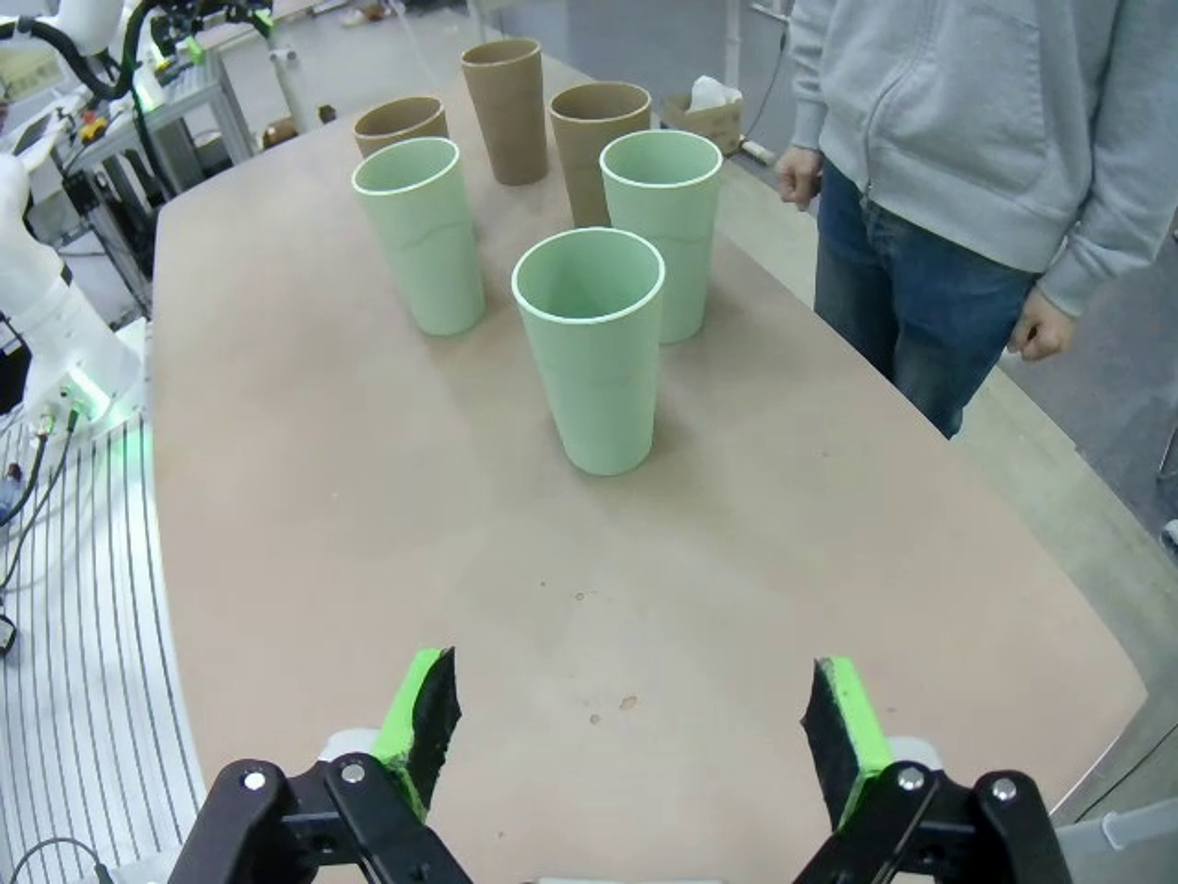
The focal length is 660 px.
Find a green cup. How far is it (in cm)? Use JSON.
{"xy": [586, 286], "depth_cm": 42.0}
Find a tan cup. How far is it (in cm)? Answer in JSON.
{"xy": [505, 78], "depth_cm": 60.2}
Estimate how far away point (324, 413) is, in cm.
54.8
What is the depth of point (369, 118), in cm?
55.6
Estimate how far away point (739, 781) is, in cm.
34.8
